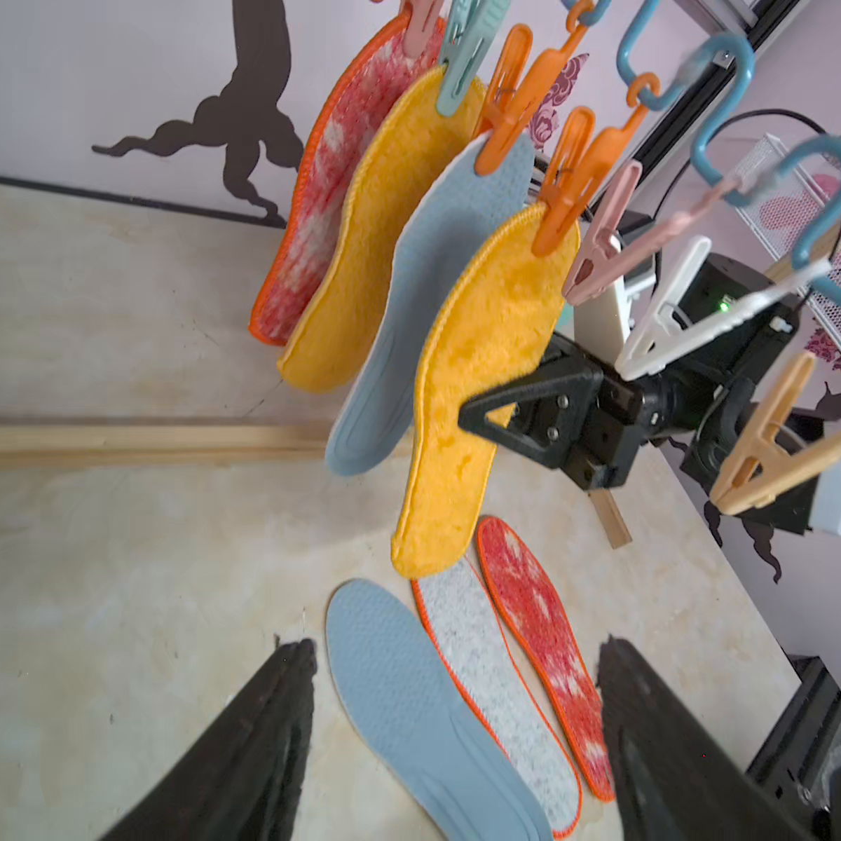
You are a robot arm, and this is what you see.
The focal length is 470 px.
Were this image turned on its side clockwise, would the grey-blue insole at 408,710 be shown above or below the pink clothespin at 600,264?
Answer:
above
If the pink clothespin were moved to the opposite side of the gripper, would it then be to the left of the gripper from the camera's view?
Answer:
yes
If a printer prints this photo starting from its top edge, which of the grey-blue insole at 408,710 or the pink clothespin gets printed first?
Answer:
the pink clothespin
